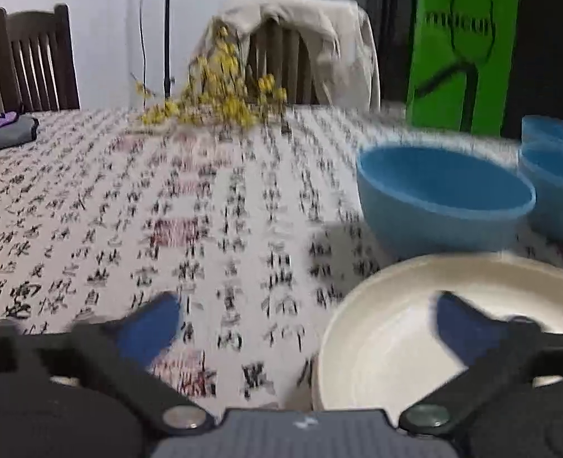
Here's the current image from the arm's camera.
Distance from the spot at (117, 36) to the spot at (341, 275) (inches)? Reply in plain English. Straight-line distance, the spot at (341, 275) to the spot at (117, 36): 71 inches.
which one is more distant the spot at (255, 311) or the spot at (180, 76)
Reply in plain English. Of the two, the spot at (255, 311) and the spot at (180, 76), the farther is the spot at (180, 76).
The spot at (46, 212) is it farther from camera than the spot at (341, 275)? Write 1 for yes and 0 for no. 1
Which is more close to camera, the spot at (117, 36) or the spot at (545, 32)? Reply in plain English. From the camera's viewpoint, the closer of the spot at (117, 36) and the spot at (545, 32) is the spot at (545, 32).
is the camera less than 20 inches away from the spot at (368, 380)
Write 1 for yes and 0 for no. 1
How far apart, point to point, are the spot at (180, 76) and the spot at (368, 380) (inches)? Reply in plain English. A straight line from the spot at (180, 76) to the spot at (368, 380) would be 73 inches long.
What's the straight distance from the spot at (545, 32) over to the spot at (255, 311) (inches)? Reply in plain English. The actual distance between the spot at (545, 32) and the spot at (255, 311) is close to 27 inches.
